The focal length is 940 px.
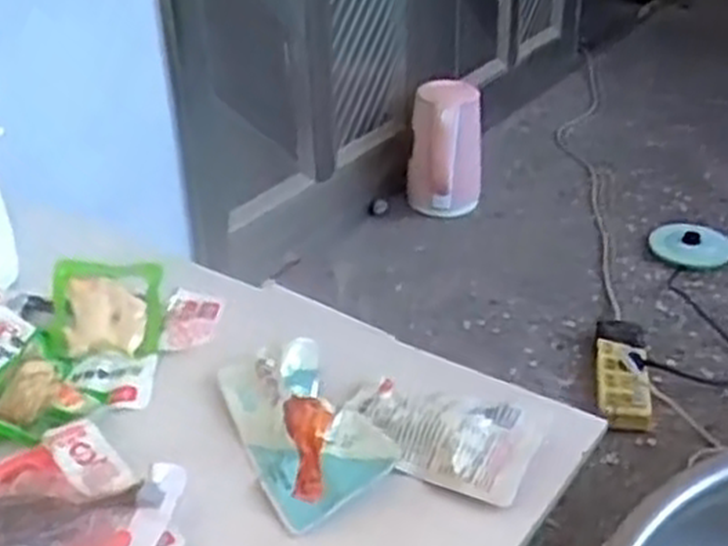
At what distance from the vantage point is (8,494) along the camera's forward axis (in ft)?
1.818

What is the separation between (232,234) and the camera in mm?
1591

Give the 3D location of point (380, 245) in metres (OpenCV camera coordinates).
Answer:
(0.031, -0.051, 1.755)

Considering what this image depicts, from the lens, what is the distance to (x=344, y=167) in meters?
1.770

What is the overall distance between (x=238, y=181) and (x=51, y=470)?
1003 mm

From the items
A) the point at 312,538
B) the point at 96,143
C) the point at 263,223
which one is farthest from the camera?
the point at 263,223

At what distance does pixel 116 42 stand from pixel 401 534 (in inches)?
38.96

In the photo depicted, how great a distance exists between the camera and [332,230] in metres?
1.737

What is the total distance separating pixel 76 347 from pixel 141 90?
75.9 centimetres

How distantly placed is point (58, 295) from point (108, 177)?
0.794 metres

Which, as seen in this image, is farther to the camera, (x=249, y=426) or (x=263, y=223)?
(x=263, y=223)

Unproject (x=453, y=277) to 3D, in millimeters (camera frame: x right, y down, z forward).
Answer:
(161, 7, 1676)

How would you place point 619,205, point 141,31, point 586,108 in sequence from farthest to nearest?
point 586,108 → point 619,205 → point 141,31

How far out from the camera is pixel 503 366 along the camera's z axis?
58.07 inches

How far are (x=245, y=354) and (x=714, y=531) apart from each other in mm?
628

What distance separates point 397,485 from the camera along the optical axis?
1.903 feet

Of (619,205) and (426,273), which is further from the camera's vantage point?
(619,205)

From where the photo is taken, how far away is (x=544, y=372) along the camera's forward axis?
1442mm

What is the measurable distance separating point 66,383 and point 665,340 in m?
1.054

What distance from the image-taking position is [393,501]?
1.870 feet

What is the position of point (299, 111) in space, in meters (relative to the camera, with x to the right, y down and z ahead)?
(-0.112, -0.281, 1.648)

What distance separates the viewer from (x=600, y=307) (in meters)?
1.565

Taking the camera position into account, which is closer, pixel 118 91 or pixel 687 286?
pixel 118 91
